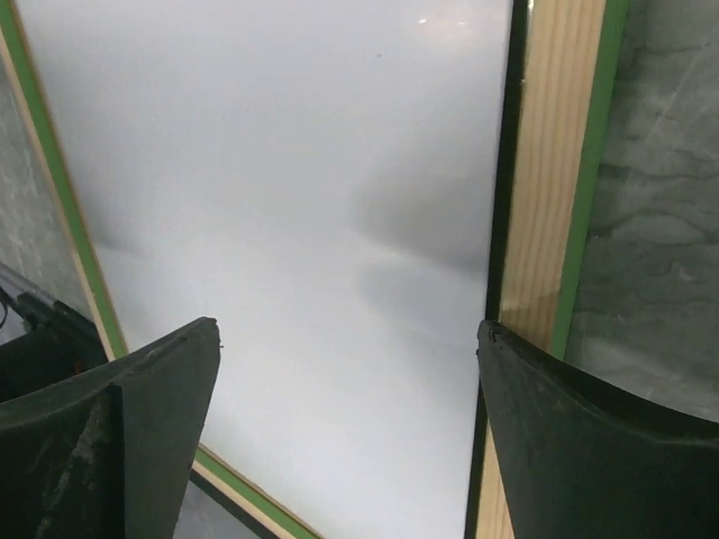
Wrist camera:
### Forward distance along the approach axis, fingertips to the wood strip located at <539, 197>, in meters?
Approx. 0.010 meters.

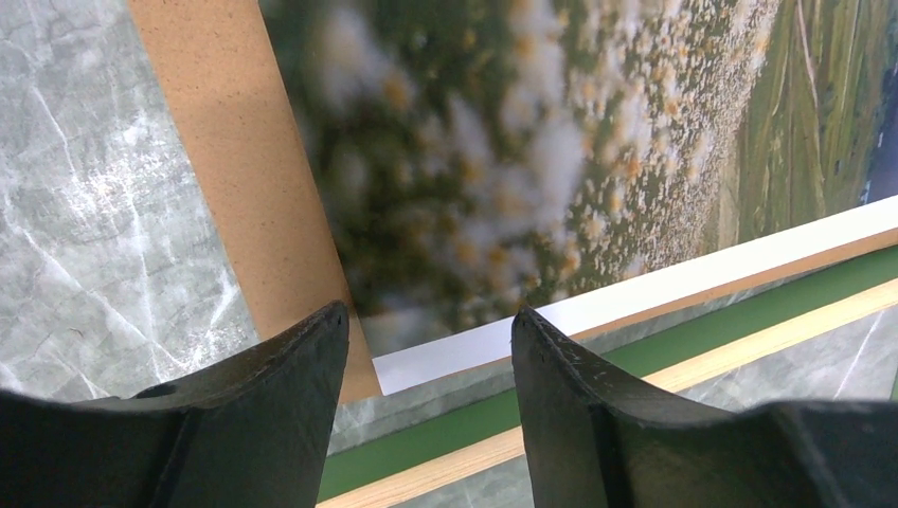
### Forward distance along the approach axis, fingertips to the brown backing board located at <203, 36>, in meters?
Approx. 0.033 meters.

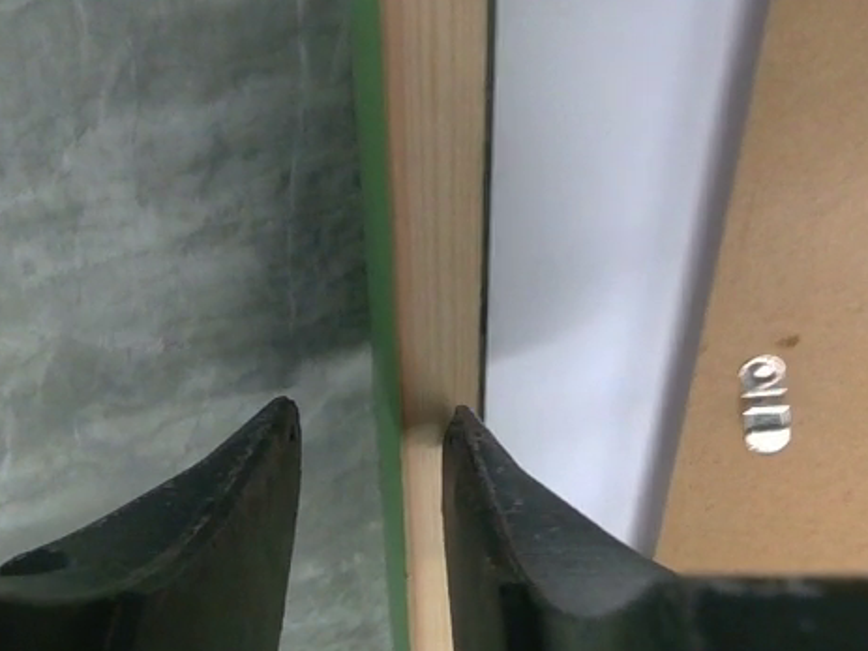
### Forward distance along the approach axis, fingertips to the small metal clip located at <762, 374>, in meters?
Approx. 0.031 meters.

